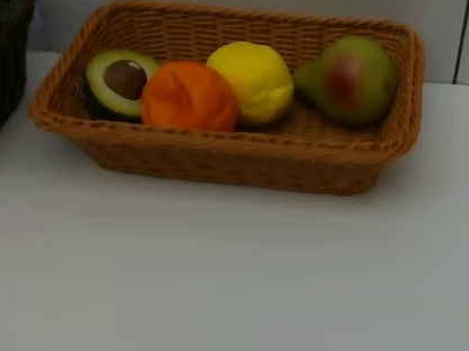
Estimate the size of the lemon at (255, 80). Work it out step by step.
Real size ≈ 6.7 cm
Edge pixels: (234, 43), (277, 116)
Apparent size = √((277 - 234)² + (116 - 43)²) = 85 px
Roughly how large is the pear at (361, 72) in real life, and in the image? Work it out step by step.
Real size ≈ 7.2 cm
Edge pixels: (322, 112), (384, 49)
Apparent size = √((384 - 322)² + (112 - 49)²) = 88 px
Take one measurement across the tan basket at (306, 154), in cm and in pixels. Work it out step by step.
Real size ≈ 28.6 cm
Edge pixels: (43, 81), (420, 112)
Apparent size = √((420 - 43)² + (112 - 81)²) = 378 px
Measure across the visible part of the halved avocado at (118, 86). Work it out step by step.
Real size ≈ 4.5 cm
Edge pixels: (85, 75), (140, 93)
Apparent size = √((140 - 85)² + (93 - 75)²) = 58 px
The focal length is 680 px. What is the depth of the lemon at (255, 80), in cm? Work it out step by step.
Depth = focal length · real size / apparent size = 680 · 6.7 / 85 = 53.6 cm
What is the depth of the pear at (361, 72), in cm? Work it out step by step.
Depth = focal length · real size / apparent size = 680 · 7.2 / 88 = 55.6 cm
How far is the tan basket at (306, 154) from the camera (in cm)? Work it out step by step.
Depth = focal length · real size / apparent size = 680 · 28.6 / 378 = 51.4 cm
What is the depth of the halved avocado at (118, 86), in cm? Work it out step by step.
Depth = focal length · real size / apparent size = 680 · 4.5 / 58 = 52.8 cm
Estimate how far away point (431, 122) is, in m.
0.607
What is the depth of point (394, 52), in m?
0.587
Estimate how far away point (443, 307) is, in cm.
45.5
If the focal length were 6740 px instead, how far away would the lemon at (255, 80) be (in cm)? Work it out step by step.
Depth = focal length · real size / apparent size = 6740 · 6.7 / 85 = 531.3 cm
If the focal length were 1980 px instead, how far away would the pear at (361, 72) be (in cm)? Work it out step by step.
Depth = focal length · real size / apparent size = 1980 · 7.2 / 88 = 162.0 cm
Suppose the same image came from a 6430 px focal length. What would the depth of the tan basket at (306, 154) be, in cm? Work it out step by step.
Depth = focal length · real size / apparent size = 6430 · 28.6 / 378 = 486.5 cm
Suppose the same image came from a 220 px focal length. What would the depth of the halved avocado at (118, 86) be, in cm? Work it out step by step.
Depth = focal length · real size / apparent size = 220 · 4.5 / 58 = 17.1 cm
